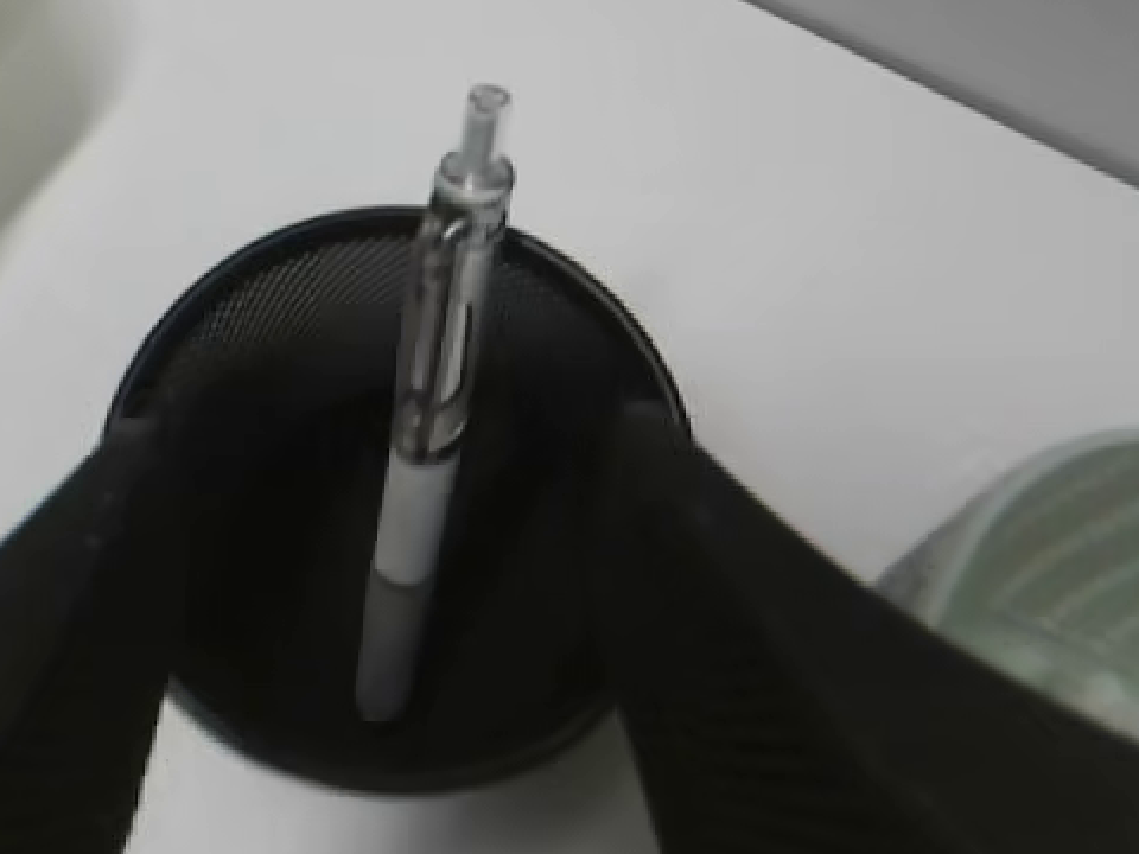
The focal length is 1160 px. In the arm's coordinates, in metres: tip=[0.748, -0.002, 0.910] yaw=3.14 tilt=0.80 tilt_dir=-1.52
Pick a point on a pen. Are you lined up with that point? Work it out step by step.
Pen: pixel (435, 425)
Going straight down, the gripper lands at: (403, 560)
Offset right in the picture ≈ 0.005 m
Offset up in the picture ≈ 0.016 m
Picture right, in the arm's axes = (cos(yaw), sin(yaw)) = (cos(3.14), sin(3.14)) = (-1.000, 0.002)
Picture up, in the arm's axes = (-sin(yaw), cos(yaw)) = (-0.002, -1.000)
Move = offset right × picture right + offset up × picture up = 0.005 × (-1.000, 0.002) + 0.016 × (-0.002, -1.000) = (-0.005, -0.016) m
Goal = tip + move = (0.748, -0.002) + (-0.005, -0.016) = (0.743, -0.018) m
Length of the move = √((-0.005)² + (-0.016)²) = 0.017 m
Lined up (within 0.02 m)? 0.017 < 0.02, so yes
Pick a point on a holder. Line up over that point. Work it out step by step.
Holder: pixel (172, 373)
Going straight down, the gripper lands at: (403, 560)
Offset right in the picture ≈ -0.035 m
Offset up in the picture ≈ 0.028 m
Picture right, in the arm's axes = (cos(yaw), sin(yaw)) = (cos(3.14), sin(3.14)) = (-1.000, 0.002)
Picture up, in the arm's axes = (-sin(yaw), cos(yaw)) = (-0.002, -1.000)
Move = offset right × picture right + offset up × picture up = -0.035 × (-1.000, 0.002) + 0.028 × (-0.002, -1.000) = (0.035, -0.028) m
Goal = tip + move = (0.748, -0.002) + (0.035, -0.028) = (0.783, -0.030) m
Length of the move = √(0.035² + (-0.028)²) = 0.045 m
Lined up before moving (within 0.02 m)? 0.045 ≥ 0.02, so no
